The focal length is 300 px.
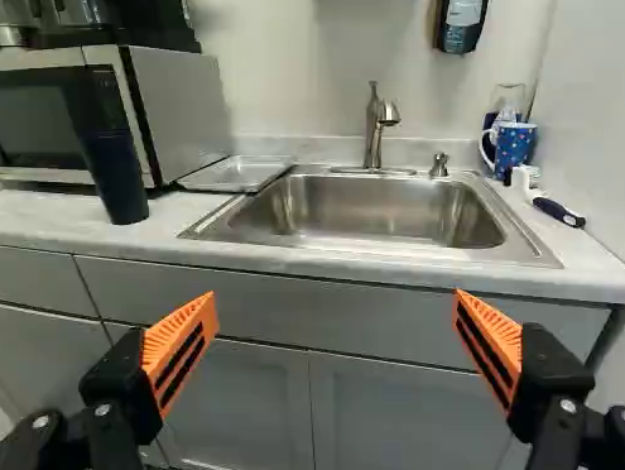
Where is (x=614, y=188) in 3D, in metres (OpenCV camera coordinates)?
(0.479, -0.073, 0.440)

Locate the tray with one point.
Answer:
(236, 174)

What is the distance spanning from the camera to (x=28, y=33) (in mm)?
731

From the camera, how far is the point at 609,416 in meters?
0.097

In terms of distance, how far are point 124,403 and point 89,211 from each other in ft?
2.387

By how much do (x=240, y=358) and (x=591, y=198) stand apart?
2.357 feet

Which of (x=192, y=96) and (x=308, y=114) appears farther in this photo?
(x=308, y=114)

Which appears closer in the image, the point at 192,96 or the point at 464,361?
the point at 464,361

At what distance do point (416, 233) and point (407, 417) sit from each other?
48.5cm

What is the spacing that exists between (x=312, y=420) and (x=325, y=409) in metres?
0.053

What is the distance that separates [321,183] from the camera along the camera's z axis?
91.5cm

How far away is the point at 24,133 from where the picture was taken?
2.453ft

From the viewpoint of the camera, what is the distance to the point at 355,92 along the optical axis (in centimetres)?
93.0

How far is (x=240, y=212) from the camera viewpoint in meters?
0.674

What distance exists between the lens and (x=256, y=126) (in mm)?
1050

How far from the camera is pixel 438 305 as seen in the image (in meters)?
0.456

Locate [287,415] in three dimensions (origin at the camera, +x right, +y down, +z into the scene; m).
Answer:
(-0.055, 0.403, 0.681)

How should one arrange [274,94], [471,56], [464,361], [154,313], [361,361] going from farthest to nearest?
[274,94] > [471,56] > [154,313] > [361,361] > [464,361]
